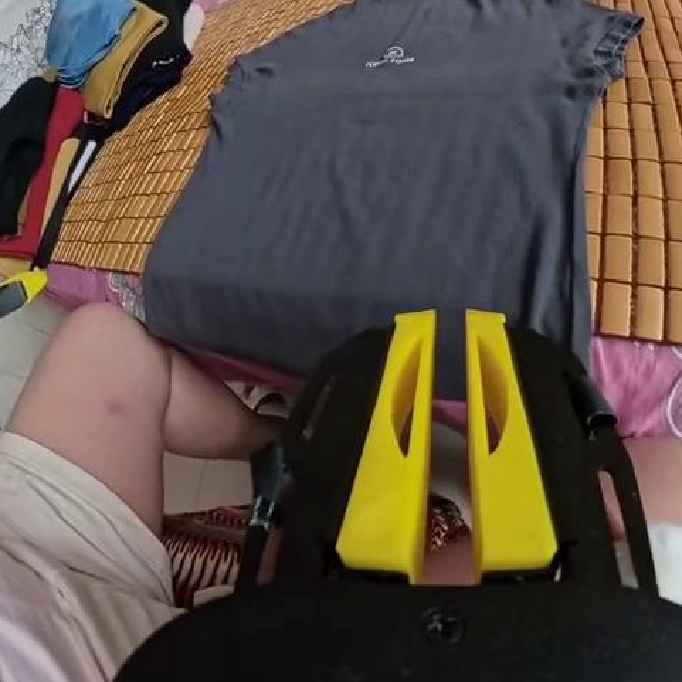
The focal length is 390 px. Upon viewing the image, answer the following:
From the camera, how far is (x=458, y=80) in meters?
0.372

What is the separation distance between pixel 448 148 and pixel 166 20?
0.743 m

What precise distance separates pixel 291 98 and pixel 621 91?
1.362ft

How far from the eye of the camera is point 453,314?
28.3cm

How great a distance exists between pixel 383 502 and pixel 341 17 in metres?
0.732

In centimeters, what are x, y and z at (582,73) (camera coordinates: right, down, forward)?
(23.7, -28.3, 29.9)

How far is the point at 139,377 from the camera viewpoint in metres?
0.498

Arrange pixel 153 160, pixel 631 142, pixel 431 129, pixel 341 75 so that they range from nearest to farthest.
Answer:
pixel 631 142 < pixel 431 129 < pixel 341 75 < pixel 153 160

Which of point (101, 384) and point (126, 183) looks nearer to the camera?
point (101, 384)

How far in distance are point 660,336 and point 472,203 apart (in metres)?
0.186

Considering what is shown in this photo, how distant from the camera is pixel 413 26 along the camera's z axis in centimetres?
45.4

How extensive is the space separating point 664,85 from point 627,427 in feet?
1.141

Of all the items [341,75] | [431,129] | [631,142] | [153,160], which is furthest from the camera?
[153,160]

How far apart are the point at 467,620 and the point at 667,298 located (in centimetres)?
27.8

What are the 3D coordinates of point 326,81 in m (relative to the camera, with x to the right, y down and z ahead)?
(-0.036, -0.344, 0.469)

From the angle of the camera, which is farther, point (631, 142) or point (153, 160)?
point (153, 160)

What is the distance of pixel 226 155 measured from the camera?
490 mm

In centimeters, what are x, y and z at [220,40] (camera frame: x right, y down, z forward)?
(-31.9, -66.4, 74.7)

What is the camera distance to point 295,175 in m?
0.415

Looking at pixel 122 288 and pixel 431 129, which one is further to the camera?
pixel 122 288

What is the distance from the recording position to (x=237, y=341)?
0.412 meters

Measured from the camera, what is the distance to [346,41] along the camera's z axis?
49.9 cm

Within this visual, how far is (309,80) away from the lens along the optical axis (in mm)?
489
